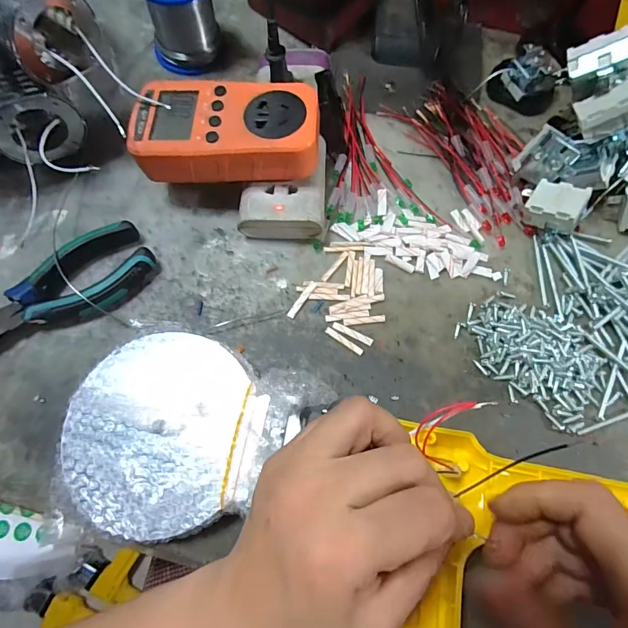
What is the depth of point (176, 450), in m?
0.222
